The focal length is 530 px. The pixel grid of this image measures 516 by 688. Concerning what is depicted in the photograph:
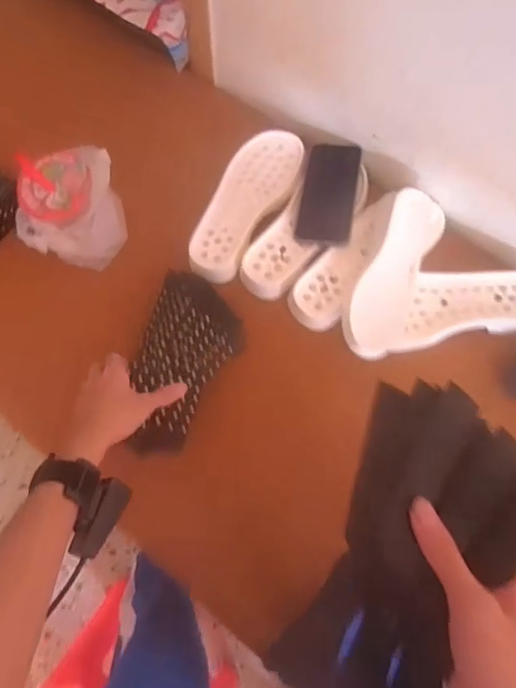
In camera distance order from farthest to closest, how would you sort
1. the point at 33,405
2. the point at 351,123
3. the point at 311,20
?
the point at 33,405, the point at 351,123, the point at 311,20

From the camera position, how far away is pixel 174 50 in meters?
0.802

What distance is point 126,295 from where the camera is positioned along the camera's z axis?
2.982 feet

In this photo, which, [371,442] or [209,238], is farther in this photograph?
[209,238]

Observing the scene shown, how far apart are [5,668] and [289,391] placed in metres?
0.473

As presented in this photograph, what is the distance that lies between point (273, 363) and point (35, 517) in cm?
40.6

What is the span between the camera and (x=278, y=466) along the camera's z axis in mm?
746

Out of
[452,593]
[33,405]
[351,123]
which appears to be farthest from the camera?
[33,405]

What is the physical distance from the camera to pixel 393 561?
0.346 meters

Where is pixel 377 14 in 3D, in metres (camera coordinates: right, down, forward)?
(0.151, -0.419, 0.657)

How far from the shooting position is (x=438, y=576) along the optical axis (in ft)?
1.087

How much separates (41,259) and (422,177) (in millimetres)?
600

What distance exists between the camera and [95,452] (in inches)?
19.57

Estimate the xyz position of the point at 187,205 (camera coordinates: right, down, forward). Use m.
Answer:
(-0.133, -0.264, 0.986)

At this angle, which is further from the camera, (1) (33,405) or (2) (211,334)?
(1) (33,405)

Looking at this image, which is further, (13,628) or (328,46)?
(328,46)

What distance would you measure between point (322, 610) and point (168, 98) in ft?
2.864

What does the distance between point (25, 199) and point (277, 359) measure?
1.285ft

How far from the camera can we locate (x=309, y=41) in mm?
720

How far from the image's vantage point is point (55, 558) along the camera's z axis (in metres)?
0.428

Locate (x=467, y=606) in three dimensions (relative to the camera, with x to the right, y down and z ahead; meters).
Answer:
(0.117, 0.147, 0.322)

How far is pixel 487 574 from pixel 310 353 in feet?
1.476

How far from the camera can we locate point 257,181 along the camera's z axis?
80.3cm
